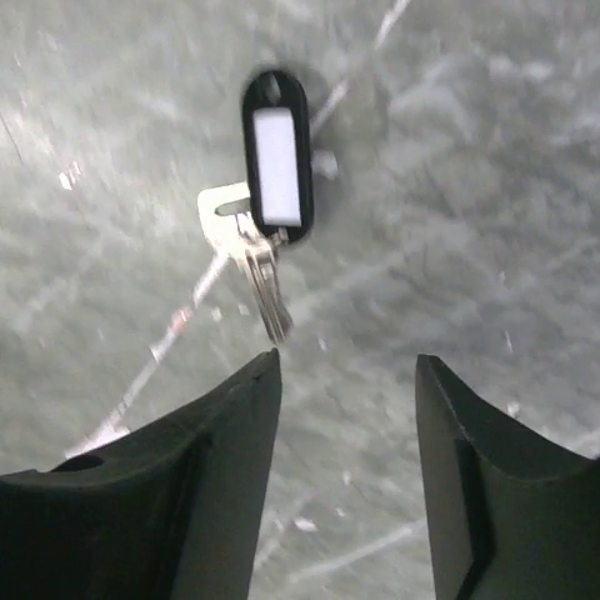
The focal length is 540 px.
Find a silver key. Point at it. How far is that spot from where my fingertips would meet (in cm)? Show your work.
Where the fingertips would meet: at (348, 365), depth: about 14.9 cm
Silver key: at (236, 240), depth: about 16.8 cm
Forward = object depth - fingertip depth = 16.8 - 14.9 = 1.9 cm
Right of the fingertips: about -3.5 cm
Down from the fingertips: about -3.6 cm
Total distance = sqrt(forward^2 + right^2 + down^2) = sqrt(1.9^2 + (-3.5)^2 + (-3.6)^2) = 5.4 cm
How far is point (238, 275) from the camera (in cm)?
17.3
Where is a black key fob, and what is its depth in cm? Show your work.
Position in the image: (276, 138)
Edges: (271, 70), (286, 242)
Span in pixels = sqrt((286 - 271)^2 + (242 - 70)^2) = 173 px
Physical span: about 4.7 cm
Depth = focal length * physical span / span in pixels = 540 * 4.7 / 173 = 14.7 cm
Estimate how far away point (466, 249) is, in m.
0.173
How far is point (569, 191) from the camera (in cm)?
16.7
